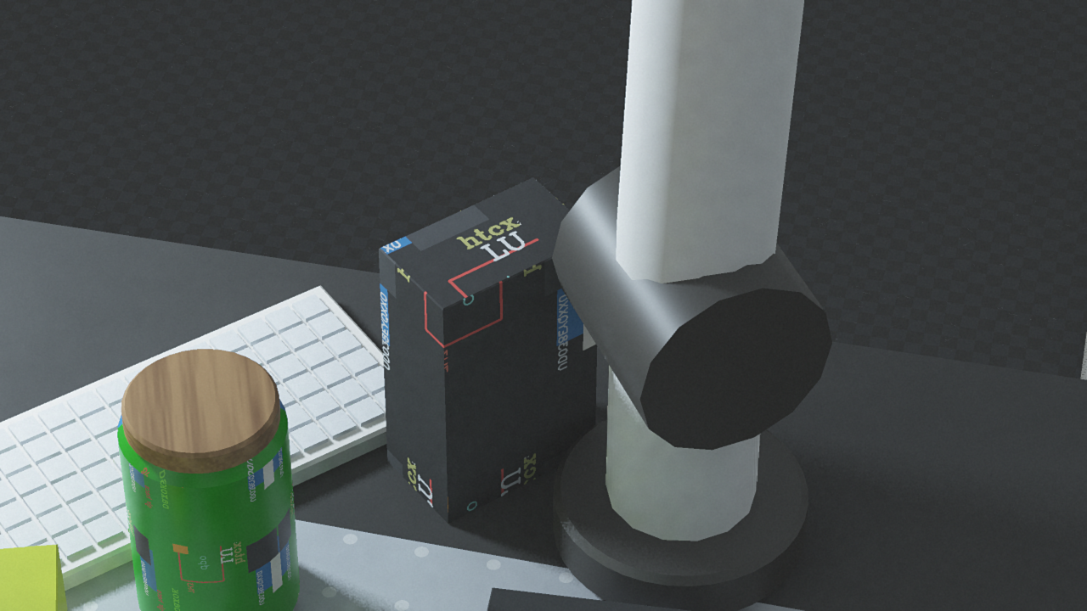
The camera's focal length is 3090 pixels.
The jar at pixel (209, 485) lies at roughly 1.6 meters from the camera.
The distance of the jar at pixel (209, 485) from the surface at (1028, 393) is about 0.5 meters.
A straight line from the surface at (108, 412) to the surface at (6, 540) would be 0.1 meters long.
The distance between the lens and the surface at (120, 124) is 3.5 meters.
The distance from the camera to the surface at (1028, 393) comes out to 1.8 meters.
